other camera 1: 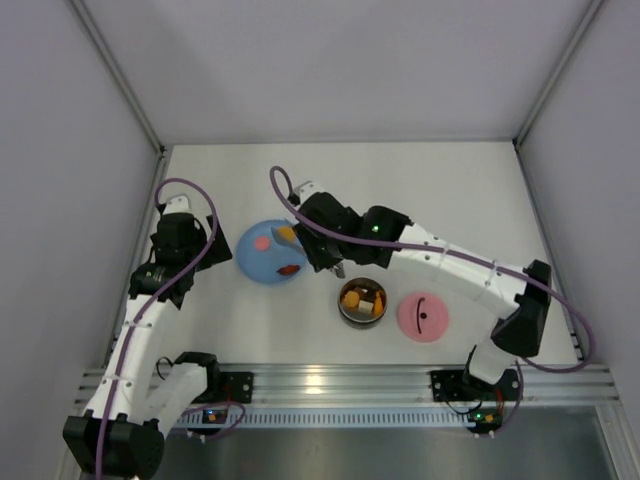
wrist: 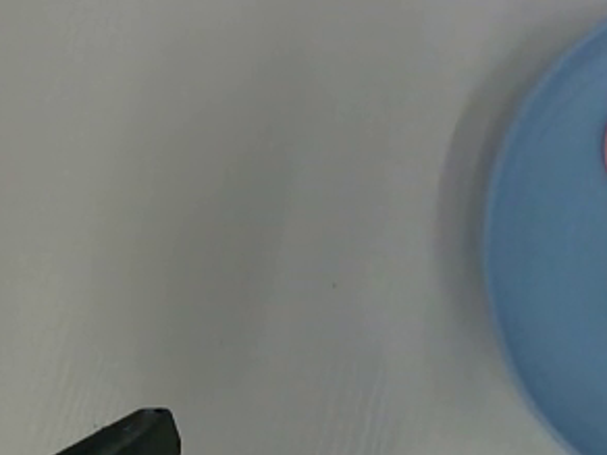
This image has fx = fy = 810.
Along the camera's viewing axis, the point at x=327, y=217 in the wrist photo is 32 cm out.
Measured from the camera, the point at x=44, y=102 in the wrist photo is 33 cm away.
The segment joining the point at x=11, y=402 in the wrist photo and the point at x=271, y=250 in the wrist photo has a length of 11 cm.
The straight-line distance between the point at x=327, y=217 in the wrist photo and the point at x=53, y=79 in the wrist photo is 12 cm.
